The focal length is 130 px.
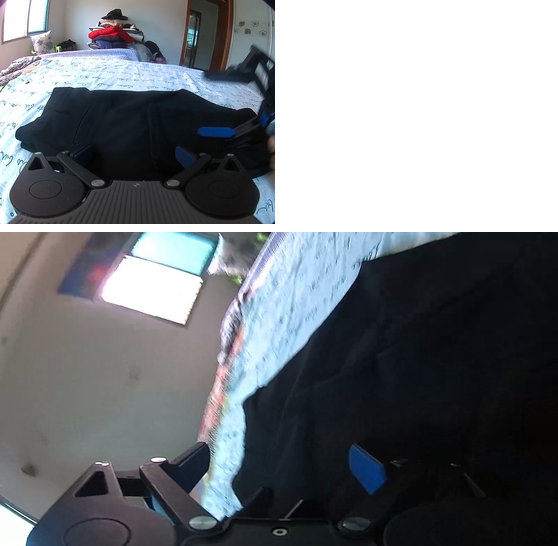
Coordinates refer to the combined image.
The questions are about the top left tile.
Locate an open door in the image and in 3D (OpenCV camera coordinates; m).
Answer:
[194,38], at (1.841, -2.448, 3.234)

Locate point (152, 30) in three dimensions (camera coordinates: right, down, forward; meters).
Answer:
(0.288, -1.576, 2.014)

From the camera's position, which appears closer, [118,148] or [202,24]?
[118,148]

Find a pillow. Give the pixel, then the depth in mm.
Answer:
[43, 42], 1456 mm

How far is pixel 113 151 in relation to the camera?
139 millimetres

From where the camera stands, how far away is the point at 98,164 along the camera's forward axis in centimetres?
12.2

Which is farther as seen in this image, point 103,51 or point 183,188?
point 103,51

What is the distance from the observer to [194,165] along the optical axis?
0.253 ft

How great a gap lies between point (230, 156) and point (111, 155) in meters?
0.116

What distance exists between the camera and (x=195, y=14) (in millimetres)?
2710

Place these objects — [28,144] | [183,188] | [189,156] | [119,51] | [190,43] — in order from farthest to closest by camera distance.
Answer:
[190,43] → [119,51] → [28,144] → [189,156] → [183,188]

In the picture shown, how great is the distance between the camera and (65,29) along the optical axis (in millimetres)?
2057

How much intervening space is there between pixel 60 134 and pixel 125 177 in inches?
3.86

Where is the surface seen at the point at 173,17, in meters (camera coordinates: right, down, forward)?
(0.692, -1.835, 1.812)

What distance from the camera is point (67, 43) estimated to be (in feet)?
6.853

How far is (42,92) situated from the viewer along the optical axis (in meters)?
0.260

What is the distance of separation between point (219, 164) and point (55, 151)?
15.8 centimetres

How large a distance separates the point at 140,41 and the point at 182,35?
0.859 m

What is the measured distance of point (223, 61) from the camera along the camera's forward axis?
1246mm

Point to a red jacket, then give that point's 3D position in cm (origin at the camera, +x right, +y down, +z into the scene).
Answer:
[110,34], at (-37.8, -114.9, 154.4)
